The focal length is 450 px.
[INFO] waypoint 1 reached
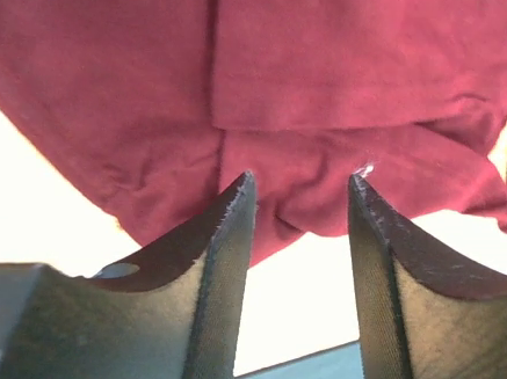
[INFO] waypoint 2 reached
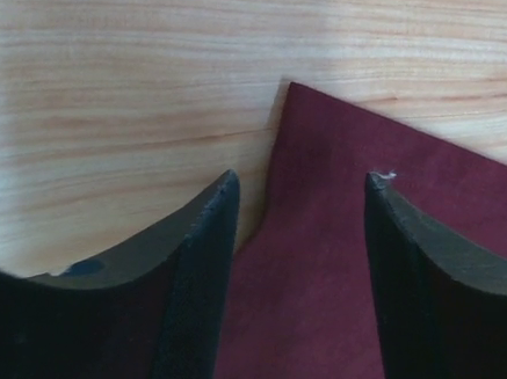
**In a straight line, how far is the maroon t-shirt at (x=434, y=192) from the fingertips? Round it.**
Around 0.07 m.

